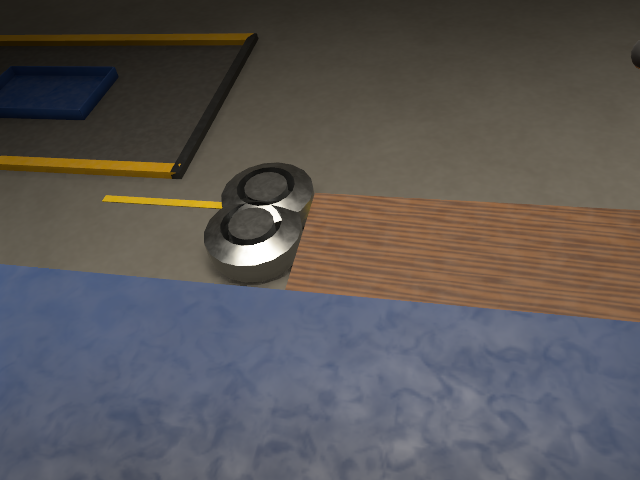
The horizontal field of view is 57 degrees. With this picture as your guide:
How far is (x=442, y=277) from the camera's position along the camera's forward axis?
1610 mm

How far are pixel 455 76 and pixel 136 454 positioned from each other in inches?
143.97

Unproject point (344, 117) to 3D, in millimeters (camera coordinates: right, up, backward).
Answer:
(152, 758, -3668)

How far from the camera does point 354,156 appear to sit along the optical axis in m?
3.388

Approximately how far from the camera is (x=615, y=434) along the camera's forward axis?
1.829ft

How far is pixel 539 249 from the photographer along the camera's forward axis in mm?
1642

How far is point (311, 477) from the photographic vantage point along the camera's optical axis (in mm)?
561

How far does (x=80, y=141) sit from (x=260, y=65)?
134.1 cm

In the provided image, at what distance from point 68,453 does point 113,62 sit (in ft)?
14.413

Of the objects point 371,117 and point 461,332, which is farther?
point 371,117

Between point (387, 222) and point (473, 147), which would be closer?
point (387, 222)

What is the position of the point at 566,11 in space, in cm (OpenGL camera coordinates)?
(178.4, 165.3, -428.9)

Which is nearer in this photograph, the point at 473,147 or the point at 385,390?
the point at 385,390

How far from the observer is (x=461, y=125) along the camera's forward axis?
3481mm

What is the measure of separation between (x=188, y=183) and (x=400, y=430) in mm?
2964

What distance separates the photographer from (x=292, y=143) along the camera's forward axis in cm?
354.0

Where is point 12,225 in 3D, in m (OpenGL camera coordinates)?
(-1.709, 0.081, -3.295)

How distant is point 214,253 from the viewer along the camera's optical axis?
2.763 meters

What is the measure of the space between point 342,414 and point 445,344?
13.8 centimetres

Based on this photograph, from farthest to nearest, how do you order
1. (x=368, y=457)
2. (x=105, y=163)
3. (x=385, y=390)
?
(x=105, y=163), (x=385, y=390), (x=368, y=457)

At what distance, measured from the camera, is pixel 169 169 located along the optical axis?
3411mm

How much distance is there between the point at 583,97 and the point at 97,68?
3.301 metres

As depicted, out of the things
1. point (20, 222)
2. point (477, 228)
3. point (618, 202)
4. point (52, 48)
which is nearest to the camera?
point (477, 228)
